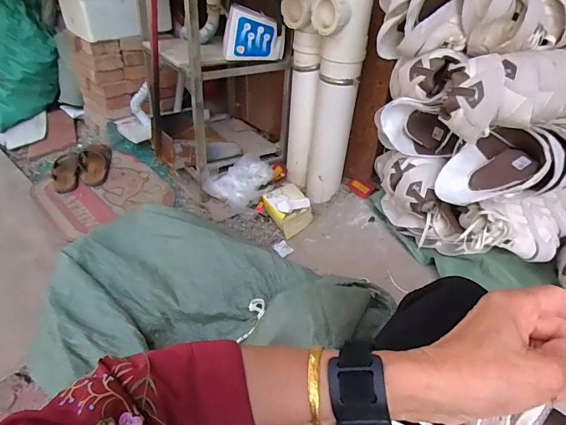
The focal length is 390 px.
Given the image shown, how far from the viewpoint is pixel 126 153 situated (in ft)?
4.831

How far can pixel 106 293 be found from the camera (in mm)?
782

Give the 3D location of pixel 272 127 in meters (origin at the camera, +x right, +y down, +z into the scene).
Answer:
(-0.043, -0.334, 1.526)

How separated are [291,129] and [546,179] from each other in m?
0.718

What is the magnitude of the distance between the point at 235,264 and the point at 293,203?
0.350 metres

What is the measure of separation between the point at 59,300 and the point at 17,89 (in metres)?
1.500

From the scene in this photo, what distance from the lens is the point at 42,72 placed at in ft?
5.507

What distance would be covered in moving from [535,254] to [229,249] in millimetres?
664

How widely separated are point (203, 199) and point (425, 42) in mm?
791

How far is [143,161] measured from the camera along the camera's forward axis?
57.29 inches

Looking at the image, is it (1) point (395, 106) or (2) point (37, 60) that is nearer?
(1) point (395, 106)

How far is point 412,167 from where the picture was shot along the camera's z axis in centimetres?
88.4

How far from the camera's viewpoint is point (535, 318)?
0.891 ft

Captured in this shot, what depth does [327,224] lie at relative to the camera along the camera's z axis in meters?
1.164

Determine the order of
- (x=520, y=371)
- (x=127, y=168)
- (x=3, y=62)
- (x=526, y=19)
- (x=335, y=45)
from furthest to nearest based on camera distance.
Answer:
(x=3, y=62), (x=127, y=168), (x=335, y=45), (x=526, y=19), (x=520, y=371)

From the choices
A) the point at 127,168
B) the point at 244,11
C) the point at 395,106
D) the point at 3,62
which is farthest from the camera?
the point at 3,62

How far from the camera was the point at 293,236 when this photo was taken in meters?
1.161

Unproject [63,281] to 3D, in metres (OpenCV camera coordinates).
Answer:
(-0.458, 0.143, 0.795)

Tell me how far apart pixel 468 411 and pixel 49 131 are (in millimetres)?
1849

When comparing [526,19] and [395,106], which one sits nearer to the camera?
[526,19]

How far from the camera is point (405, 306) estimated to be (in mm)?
438

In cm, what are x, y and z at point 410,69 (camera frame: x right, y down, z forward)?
(26.1, -29.4, 80.1)

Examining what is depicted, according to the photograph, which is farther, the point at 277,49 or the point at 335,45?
the point at 277,49
